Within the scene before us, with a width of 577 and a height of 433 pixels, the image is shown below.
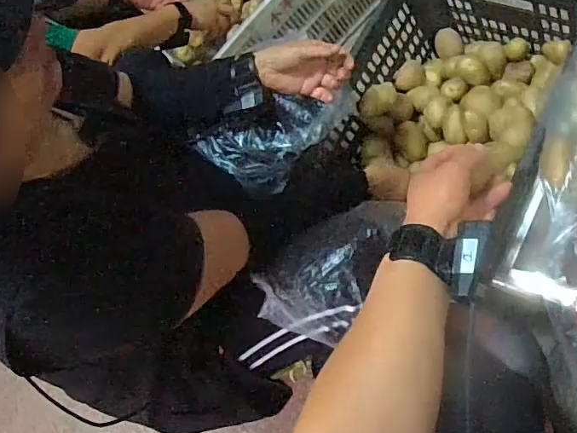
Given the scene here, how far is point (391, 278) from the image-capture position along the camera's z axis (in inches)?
16.29

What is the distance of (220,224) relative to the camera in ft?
1.898

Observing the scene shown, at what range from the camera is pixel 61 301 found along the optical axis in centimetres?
65.1

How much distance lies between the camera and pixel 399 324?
370 millimetres

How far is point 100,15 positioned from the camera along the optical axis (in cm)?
109.5

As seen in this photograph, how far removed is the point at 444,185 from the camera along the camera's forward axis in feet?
1.514

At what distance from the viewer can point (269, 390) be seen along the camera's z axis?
68.7 centimetres
